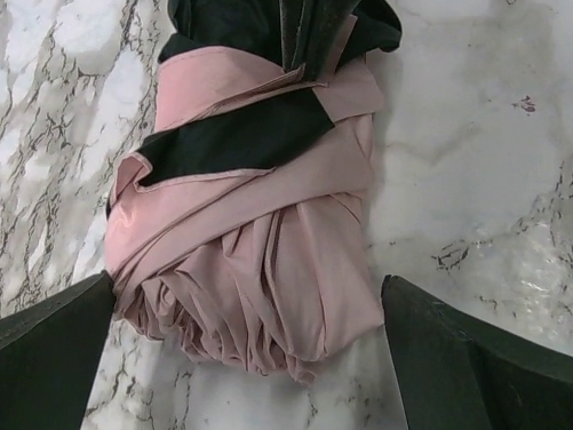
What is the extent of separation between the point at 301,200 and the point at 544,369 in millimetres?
79

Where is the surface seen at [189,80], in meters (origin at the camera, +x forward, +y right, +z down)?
(0.150, -0.033, -0.045)

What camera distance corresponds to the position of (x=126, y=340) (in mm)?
178

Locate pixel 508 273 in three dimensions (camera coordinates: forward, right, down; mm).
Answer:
(159, 78, 21)

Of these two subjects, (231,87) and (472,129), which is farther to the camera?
(472,129)

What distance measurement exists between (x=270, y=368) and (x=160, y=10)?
0.643 feet

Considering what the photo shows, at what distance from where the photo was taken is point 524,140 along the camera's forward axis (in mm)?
175

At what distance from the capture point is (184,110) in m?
0.147

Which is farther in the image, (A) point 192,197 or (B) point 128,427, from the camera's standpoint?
(B) point 128,427

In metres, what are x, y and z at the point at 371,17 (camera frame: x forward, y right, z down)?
(0.165, 0.030, -0.071)

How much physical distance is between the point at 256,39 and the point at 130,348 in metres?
0.127

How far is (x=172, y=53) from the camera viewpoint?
6.21 inches

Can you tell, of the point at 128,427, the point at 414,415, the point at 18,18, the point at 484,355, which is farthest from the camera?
the point at 18,18

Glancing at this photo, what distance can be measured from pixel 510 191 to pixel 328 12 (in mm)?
98

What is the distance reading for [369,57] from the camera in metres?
0.202

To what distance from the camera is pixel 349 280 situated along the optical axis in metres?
0.135

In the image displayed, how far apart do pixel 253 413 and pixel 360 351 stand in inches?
1.77

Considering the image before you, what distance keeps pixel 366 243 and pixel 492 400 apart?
0.097 m

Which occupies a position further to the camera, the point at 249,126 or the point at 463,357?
the point at 249,126

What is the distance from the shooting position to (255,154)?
0.448 feet

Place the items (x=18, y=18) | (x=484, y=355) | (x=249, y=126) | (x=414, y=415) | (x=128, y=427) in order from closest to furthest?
1. (x=484, y=355)
2. (x=414, y=415)
3. (x=249, y=126)
4. (x=128, y=427)
5. (x=18, y=18)

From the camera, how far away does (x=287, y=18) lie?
12.6 centimetres

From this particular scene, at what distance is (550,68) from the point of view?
0.184 meters
